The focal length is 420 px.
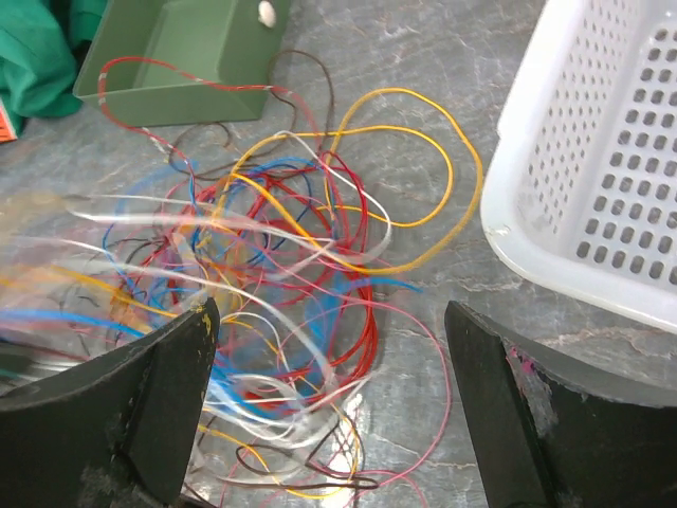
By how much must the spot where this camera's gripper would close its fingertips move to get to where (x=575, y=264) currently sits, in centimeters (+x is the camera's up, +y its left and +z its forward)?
(1.7, -9.6, 1.3)

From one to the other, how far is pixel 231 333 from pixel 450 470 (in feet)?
0.613

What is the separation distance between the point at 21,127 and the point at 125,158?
226 millimetres

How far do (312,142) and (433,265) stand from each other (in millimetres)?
156

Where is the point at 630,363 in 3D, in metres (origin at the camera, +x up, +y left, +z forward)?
(-0.061, -0.166, 0.230)

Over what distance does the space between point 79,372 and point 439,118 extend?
0.301 meters

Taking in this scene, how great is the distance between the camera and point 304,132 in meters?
0.369

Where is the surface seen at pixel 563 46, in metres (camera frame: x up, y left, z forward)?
(0.098, -0.106, 0.192)

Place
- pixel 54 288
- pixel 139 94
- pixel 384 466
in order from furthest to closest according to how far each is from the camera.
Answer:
1. pixel 54 288
2. pixel 139 94
3. pixel 384 466

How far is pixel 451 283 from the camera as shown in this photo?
28.1cm

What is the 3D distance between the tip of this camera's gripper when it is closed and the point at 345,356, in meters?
0.149

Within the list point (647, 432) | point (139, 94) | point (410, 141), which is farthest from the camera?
point (139, 94)

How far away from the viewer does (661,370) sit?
0.735 ft

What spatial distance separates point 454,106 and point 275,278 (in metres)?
0.195

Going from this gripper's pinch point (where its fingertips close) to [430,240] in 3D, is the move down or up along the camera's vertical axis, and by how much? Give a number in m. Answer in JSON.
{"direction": "up", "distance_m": 0.031}

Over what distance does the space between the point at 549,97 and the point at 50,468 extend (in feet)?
0.712

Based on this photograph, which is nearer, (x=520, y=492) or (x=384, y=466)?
(x=520, y=492)

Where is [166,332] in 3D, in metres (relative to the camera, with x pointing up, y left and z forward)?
(-0.021, 0.046, 0.112)

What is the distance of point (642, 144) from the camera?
0.853ft

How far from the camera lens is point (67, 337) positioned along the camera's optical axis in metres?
0.403

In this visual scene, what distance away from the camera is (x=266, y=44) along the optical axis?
392 millimetres

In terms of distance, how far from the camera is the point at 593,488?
6.7 centimetres

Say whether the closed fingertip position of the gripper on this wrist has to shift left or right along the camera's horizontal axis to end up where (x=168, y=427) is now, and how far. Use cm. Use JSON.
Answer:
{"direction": "left", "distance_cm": 4.1}

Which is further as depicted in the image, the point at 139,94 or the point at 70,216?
the point at 70,216

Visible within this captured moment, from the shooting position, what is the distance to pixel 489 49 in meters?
0.324

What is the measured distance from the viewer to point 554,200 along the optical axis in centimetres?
23.3

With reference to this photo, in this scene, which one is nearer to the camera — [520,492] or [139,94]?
[520,492]
